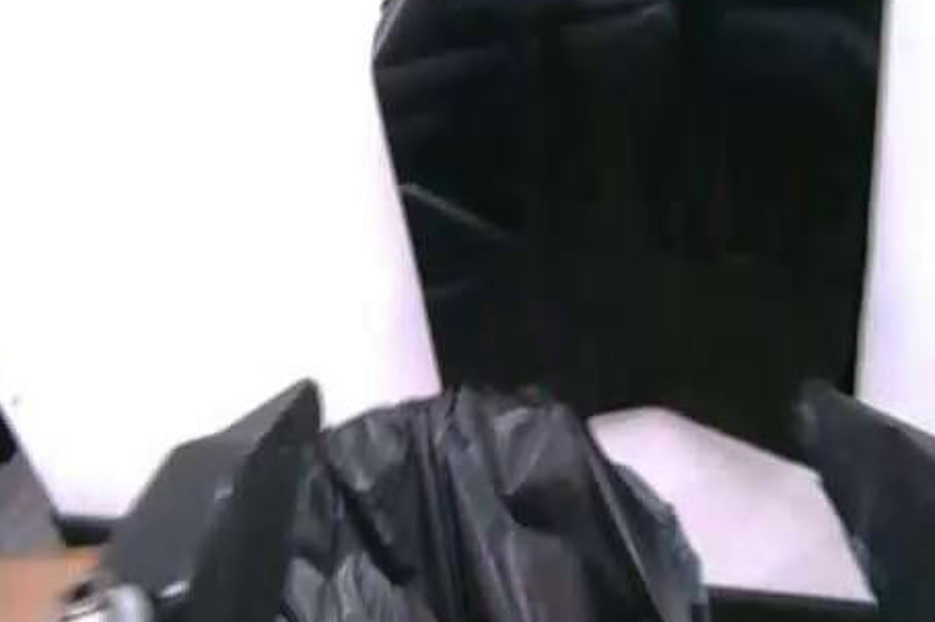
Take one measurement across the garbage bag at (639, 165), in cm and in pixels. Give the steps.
True span: about 29.6 cm
Endpoints: (391, 149), (868, 181)
Span in pixels = sqrt((868 - 391)^2 + (181 - 149)^2) = 478 px
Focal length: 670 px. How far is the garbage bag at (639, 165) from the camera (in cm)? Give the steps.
Distance from the camera = focal length * true span / span in pixels = 670 * 29.6 / 478 = 41.5 cm
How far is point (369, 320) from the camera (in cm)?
59.0
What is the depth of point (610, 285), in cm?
47.2
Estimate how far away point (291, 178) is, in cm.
54.6
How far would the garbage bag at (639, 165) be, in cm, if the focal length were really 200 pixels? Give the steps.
Distance from the camera = focal length * true span / span in pixels = 200 * 29.6 / 478 = 12.4 cm
